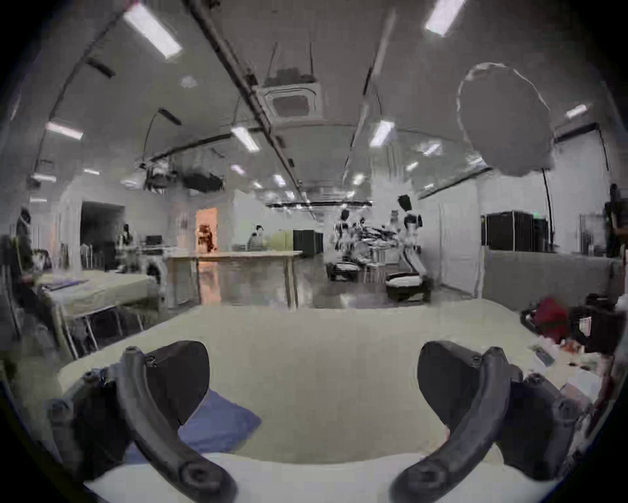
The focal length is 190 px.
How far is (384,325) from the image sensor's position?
2.727ft

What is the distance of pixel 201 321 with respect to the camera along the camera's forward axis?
2.791 ft

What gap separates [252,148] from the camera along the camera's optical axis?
4.290 m

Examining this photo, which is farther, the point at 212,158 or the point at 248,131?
the point at 212,158

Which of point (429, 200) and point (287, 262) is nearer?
point (287, 262)

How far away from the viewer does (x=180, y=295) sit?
2189 mm

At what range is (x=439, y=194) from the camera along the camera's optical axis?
2.886 m

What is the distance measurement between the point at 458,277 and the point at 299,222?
6756 millimetres

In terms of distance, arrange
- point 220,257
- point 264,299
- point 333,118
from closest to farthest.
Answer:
point 220,257 → point 264,299 → point 333,118

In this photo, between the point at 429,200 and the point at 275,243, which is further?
the point at 275,243

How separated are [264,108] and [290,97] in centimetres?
53.2

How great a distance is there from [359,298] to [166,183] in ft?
25.972

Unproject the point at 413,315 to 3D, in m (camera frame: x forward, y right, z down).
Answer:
(0.907, 0.554, 0.353)

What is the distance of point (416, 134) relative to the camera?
5373 millimetres

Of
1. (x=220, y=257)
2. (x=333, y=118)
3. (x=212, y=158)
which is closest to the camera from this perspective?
(x=220, y=257)

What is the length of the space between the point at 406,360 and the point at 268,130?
5041 mm

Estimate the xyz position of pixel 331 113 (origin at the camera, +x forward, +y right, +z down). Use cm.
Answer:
(472.3, 54.3, -427.9)

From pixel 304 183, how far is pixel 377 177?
3.725 meters

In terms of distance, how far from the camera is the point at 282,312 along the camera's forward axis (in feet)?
3.465

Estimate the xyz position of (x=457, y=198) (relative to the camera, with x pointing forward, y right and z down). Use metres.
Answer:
(2.409, 2.362, -0.891)

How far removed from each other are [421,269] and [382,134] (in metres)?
3.281

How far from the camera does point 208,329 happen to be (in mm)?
772

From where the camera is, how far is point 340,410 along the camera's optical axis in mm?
340
